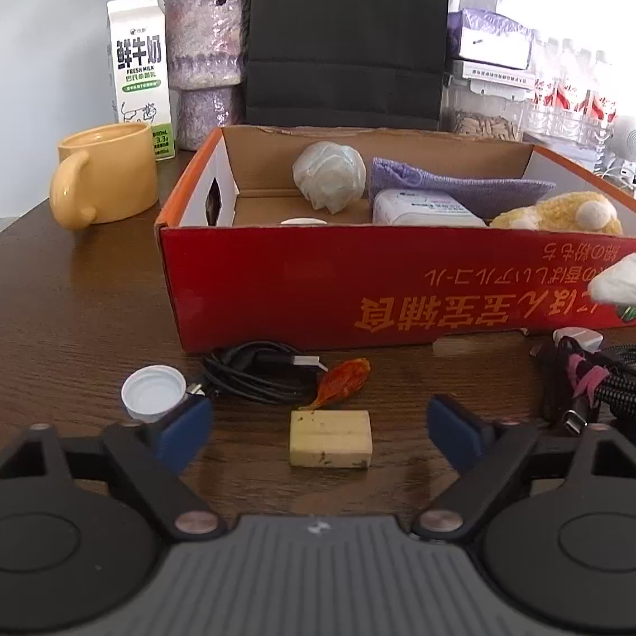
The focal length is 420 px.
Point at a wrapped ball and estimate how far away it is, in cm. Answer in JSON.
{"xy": [330, 176], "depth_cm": 32.6}
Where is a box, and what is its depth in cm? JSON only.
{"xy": [378, 293], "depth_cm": 18.9}
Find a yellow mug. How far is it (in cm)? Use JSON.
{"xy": [105, 182], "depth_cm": 31.8}
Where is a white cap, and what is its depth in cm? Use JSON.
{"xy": [153, 391], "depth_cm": 16.8}
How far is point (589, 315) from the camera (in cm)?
21.8
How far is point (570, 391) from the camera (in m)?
0.170
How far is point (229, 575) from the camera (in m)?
0.047
